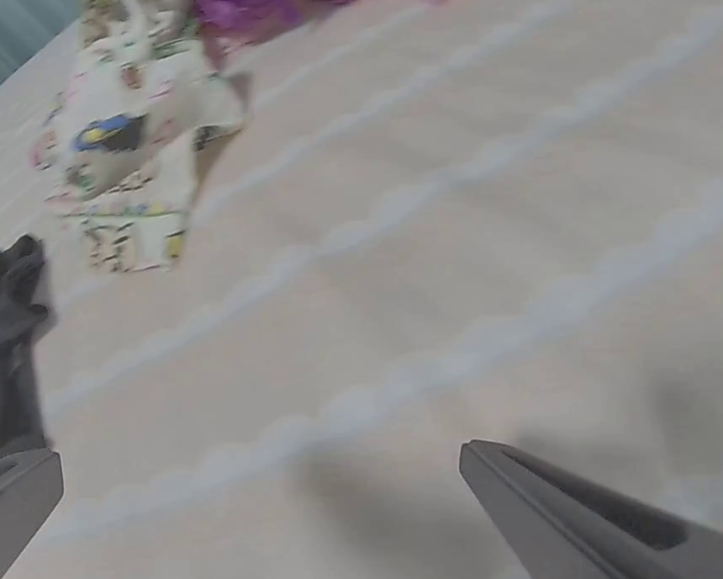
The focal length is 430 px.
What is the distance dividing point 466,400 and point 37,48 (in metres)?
1.81

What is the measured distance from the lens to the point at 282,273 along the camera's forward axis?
0.675 feet

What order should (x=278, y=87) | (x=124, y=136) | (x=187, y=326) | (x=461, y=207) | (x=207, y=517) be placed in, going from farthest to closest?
(x=278, y=87)
(x=124, y=136)
(x=187, y=326)
(x=461, y=207)
(x=207, y=517)

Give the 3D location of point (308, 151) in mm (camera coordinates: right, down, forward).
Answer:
(-28, -79, 244)

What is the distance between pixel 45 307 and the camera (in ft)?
0.86

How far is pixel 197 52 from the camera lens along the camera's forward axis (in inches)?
10.25

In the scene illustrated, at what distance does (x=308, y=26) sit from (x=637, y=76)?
0.25m

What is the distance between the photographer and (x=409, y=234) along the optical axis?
0.629 feet

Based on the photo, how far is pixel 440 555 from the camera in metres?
0.13

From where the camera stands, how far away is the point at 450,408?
0.498 feet

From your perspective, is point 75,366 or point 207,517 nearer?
point 207,517

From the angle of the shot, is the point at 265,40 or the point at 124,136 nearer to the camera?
the point at 124,136

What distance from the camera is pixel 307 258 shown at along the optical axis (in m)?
0.20

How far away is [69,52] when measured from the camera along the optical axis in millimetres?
684

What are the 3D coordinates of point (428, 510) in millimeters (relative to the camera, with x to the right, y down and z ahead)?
(24, 71, 138)

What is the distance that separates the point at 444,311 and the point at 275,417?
0.08 meters

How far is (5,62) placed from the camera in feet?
3.71

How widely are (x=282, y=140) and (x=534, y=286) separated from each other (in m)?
0.17

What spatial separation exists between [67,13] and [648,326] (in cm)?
177.8

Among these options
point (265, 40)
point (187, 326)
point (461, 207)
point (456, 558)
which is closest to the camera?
point (456, 558)

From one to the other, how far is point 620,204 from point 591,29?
12.0cm

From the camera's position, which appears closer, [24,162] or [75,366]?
[75,366]

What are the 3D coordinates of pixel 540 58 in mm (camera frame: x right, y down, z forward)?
(101, -119, 216)
